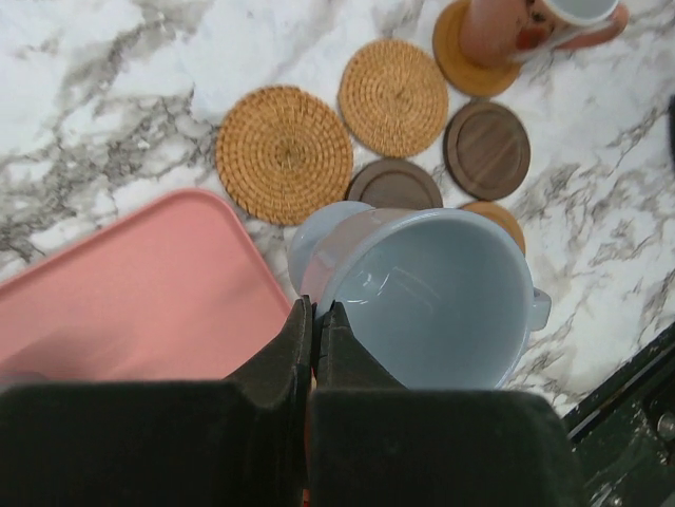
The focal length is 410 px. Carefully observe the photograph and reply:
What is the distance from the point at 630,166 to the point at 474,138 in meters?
0.194

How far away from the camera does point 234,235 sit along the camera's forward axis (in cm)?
31.0

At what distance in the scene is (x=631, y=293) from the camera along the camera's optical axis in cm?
42.9

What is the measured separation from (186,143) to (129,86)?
5.5cm

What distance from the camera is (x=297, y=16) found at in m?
0.327

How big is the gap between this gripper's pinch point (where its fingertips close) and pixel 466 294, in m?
0.063

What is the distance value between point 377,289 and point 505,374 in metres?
0.066

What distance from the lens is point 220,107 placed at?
311 millimetres

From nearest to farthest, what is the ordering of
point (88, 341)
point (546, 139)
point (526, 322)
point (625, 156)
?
1. point (526, 322)
2. point (88, 341)
3. point (546, 139)
4. point (625, 156)

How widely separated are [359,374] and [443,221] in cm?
7.3

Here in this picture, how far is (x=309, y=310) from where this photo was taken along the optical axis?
0.133m

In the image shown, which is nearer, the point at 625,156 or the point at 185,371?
the point at 185,371

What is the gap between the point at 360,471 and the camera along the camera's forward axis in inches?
1.17

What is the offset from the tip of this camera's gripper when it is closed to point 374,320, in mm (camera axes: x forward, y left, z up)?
(43, -22, -10)

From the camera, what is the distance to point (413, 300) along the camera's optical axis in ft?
0.618

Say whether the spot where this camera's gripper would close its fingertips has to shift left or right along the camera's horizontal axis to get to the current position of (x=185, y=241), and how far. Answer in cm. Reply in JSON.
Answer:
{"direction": "left", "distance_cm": 10.7}

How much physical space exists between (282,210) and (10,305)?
7.62 inches

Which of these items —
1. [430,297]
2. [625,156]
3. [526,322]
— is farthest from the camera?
[625,156]

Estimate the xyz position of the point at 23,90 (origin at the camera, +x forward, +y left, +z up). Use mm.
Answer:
(275, 213, 113)

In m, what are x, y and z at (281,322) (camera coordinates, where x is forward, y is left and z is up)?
(0.323, 0.046, -0.050)

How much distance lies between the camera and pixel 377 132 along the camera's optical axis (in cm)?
34.1

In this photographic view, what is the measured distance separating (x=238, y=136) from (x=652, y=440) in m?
0.515

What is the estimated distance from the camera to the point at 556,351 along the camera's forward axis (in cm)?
40.2

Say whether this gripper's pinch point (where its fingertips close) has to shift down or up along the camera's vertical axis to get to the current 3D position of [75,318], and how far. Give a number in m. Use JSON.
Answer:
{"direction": "down", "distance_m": 0.023}

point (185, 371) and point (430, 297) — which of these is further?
point (185, 371)

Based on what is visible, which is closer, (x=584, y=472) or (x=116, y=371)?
(x=116, y=371)

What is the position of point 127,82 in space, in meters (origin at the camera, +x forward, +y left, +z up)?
(0.293, 0.153, 0.126)
